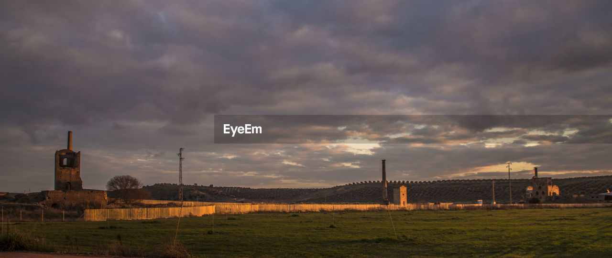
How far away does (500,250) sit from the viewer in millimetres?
19391

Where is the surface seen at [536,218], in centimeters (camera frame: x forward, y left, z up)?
(4300, -2219, -864)

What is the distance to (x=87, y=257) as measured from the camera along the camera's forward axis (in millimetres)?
15398

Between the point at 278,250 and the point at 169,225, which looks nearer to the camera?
the point at 278,250

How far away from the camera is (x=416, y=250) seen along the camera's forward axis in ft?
65.9

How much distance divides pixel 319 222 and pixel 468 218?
641 inches

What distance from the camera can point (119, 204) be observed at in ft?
213

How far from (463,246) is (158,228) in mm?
20920

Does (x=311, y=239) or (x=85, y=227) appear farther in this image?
(x=85, y=227)

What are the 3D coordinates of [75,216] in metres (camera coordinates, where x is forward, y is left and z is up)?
(48.88, 25.28, -9.56)

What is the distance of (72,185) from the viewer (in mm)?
66250

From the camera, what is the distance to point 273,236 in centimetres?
2647

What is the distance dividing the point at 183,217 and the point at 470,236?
103ft

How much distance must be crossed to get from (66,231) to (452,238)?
78.7 ft

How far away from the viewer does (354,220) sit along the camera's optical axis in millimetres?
42281

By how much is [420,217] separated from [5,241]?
38847 millimetres

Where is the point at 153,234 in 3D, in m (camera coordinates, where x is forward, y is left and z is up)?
(27.02, 9.22, -6.41)

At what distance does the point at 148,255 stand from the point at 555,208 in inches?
2905

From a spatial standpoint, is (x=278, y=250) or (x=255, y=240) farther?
(x=255, y=240)

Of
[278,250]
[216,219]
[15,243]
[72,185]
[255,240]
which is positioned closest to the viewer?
[15,243]

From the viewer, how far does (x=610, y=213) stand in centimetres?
4978

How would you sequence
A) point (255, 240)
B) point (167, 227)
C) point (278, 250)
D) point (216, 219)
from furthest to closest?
point (216, 219) > point (167, 227) > point (255, 240) > point (278, 250)

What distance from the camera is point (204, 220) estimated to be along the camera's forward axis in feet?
139
